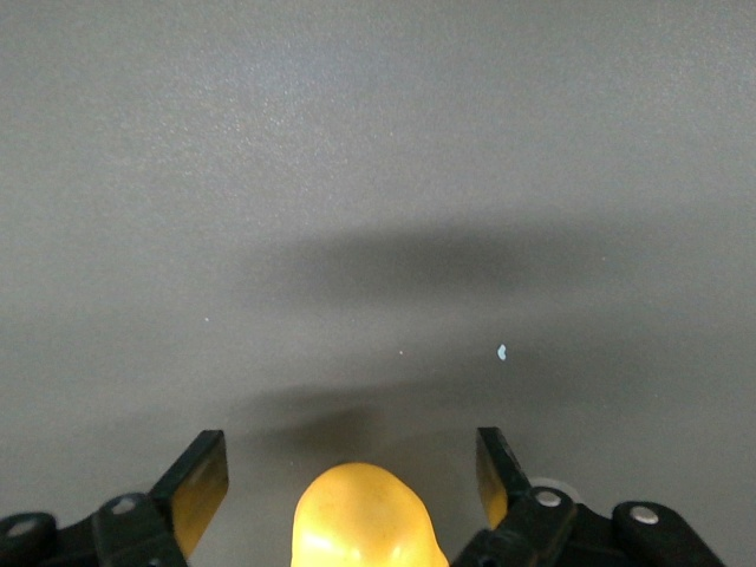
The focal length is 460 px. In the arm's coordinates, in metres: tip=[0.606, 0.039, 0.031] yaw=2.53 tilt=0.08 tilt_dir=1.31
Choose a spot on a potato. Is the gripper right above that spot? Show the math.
Potato: at (360, 520)
Going straight down, the gripper lands at: (355, 416)
Offset right in the picture ≈ 0.002 m
Offset up in the picture ≈ -0.022 m
Picture right, in the arm's axes = (cos(yaw), sin(yaw)) = (cos(2.53), sin(2.53)) = (-0.819, 0.574)
Picture up, in the arm's axes = (-sin(yaw), cos(yaw)) = (-0.574, -0.819)
Move = offset right × picture right + offset up × picture up = 0.002 × (-0.819, 0.574) + (-0.022) × (-0.574, -0.819) = (0.011, 0.019) m
New position = tip + move = (0.606, 0.039) + (0.011, 0.019) = (0.617, 0.058) m
Length of the move = √(0.011² + 0.019²) = 0.022 m
Lined up (within 0.02 m)? 0.022 ≥ 0.02, so no
